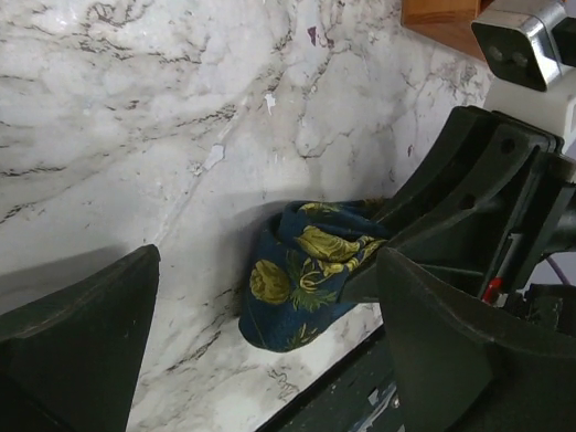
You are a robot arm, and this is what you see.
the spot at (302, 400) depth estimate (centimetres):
28.4
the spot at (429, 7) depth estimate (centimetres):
27.3
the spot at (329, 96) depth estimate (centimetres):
23.6
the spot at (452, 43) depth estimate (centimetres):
34.5
